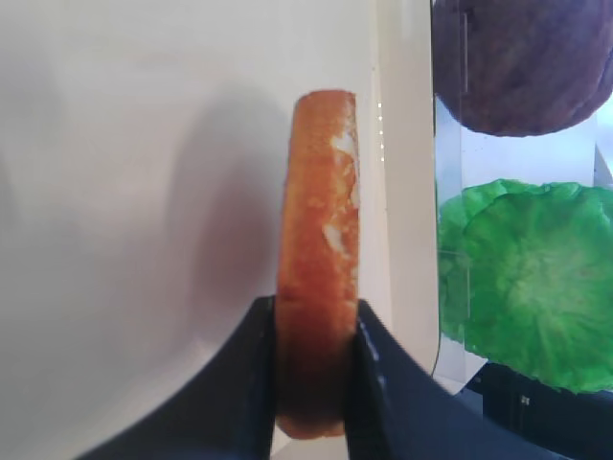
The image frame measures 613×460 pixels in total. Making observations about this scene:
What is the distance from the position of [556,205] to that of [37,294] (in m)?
0.239

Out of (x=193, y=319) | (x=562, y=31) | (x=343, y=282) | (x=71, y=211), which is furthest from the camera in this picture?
(x=562, y=31)

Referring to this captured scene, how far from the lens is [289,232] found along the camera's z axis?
0.101m

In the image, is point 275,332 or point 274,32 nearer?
point 275,332

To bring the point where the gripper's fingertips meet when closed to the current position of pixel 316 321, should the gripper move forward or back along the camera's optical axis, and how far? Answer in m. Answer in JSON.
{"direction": "back", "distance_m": 0.024}

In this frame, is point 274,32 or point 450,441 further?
point 274,32

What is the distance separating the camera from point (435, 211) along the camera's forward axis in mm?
241

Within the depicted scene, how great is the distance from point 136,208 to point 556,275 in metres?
0.225

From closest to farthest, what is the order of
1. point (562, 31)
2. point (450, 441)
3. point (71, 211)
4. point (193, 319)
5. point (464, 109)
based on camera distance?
point (450, 441), point (71, 211), point (193, 319), point (562, 31), point (464, 109)

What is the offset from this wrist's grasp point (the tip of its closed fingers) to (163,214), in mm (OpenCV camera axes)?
(-47, -26, 30)

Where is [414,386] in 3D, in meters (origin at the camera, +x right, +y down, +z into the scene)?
(0.017, 0.029, 0.077)

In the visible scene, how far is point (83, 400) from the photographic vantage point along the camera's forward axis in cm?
14.0

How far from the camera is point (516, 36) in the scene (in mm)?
219

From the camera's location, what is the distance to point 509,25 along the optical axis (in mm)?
220

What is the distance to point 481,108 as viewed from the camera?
23.9 centimetres

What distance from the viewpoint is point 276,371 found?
3.87 inches

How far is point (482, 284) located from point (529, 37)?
0.459 ft

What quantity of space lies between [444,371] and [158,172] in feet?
0.744

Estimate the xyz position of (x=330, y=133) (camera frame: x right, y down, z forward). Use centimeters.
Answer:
(0.5, -1.8, 11.0)

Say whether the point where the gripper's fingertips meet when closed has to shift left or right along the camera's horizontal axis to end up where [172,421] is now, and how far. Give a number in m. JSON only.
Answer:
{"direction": "left", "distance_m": 0.020}

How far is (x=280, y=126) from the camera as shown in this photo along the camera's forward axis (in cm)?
18.3

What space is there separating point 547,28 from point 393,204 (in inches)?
4.16

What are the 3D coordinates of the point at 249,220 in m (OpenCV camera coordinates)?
(-0.022, 0.005, 0.177)

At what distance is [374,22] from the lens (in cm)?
22.1

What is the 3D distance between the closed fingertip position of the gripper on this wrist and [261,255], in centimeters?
6.5

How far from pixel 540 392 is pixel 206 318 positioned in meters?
0.373

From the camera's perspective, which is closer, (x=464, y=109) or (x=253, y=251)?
(x=253, y=251)
